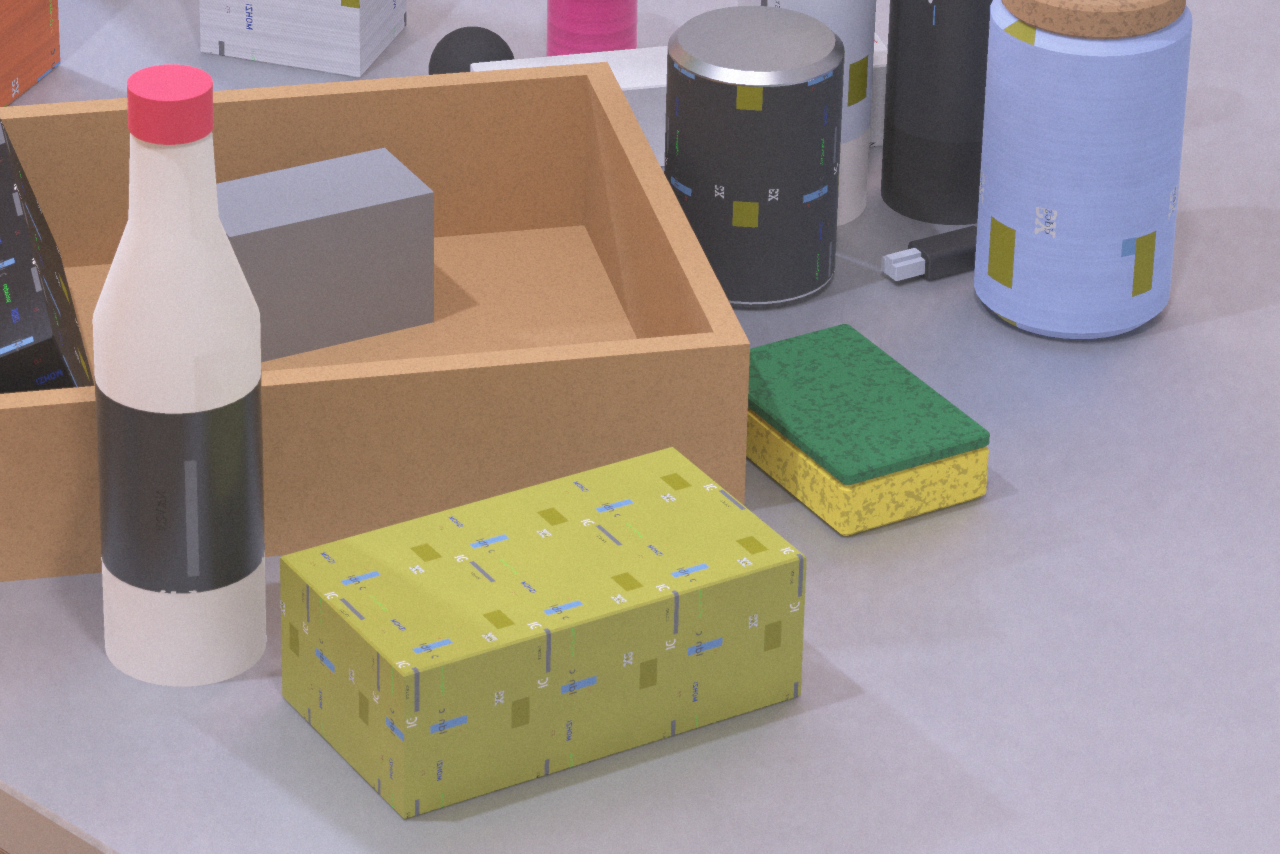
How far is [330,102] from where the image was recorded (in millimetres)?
2085

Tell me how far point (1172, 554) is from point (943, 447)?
9.8cm

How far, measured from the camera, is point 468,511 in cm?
180.8

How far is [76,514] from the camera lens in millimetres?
1868

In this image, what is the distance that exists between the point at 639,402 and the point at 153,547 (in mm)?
216

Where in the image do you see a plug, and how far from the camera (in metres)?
(934, 256), 2.102 metres

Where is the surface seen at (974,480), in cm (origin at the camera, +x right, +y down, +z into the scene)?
(13.2, 2.1, 193.8)

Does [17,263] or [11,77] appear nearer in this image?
[17,263]

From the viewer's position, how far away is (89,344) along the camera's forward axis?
203.6 cm

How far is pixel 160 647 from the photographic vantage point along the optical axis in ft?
5.92

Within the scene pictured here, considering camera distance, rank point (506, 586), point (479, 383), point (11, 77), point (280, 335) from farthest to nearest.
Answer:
point (11, 77)
point (280, 335)
point (479, 383)
point (506, 586)

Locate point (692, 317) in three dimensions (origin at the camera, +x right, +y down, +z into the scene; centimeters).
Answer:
(2.1, -4.3, 194.0)

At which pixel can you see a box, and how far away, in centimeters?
(540, 629), 173.7 centimeters

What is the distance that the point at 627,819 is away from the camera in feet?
5.72

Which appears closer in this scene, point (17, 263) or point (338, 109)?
point (17, 263)

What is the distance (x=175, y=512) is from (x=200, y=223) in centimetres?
11.0

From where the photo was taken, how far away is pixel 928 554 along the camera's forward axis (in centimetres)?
190.7

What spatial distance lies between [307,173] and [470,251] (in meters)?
0.10

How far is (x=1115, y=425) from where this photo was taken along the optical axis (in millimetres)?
2000
